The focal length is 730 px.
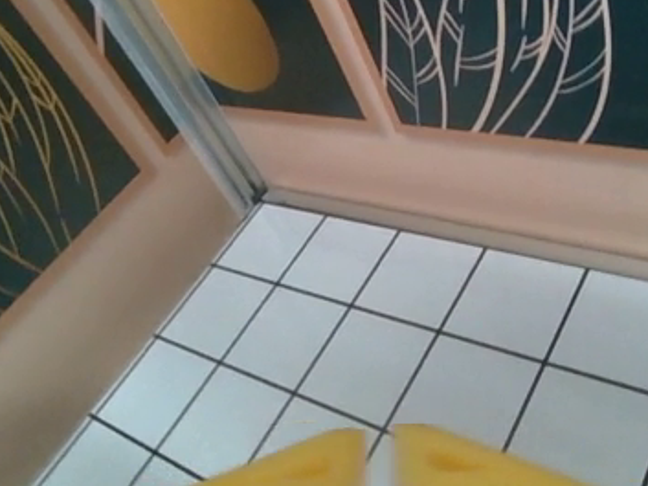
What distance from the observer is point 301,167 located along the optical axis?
2.760ft

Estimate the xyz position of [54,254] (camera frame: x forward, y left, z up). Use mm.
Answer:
(761, 276, -10)

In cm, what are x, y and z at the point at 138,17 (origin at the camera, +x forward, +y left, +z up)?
(75.4, 19.3, 23.6)

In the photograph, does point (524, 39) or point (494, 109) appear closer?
point (524, 39)

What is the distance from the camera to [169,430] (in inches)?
27.35

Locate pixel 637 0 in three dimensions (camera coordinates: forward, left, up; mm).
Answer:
(439, -199, 153)

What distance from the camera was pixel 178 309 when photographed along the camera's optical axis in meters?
0.80

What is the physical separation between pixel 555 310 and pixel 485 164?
14.4 centimetres

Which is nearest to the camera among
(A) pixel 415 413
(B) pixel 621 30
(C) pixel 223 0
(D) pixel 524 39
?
(B) pixel 621 30

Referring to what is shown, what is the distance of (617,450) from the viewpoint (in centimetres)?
50.8

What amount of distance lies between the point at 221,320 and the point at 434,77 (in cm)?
33.8

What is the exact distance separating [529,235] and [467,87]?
166 mm

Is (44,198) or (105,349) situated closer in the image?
(44,198)

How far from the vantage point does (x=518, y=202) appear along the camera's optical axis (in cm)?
66.4

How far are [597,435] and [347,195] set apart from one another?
0.40 metres

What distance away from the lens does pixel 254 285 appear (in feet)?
2.56

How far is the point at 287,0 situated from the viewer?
62.9 cm

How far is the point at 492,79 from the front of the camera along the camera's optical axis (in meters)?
0.56

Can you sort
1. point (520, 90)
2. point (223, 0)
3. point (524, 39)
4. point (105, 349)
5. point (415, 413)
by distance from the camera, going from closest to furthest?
point (524, 39), point (520, 90), point (415, 413), point (223, 0), point (105, 349)

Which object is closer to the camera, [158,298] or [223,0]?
[223,0]

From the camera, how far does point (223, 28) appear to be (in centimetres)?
71.5

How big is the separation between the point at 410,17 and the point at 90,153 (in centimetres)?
38.5

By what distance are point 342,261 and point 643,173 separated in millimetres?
313
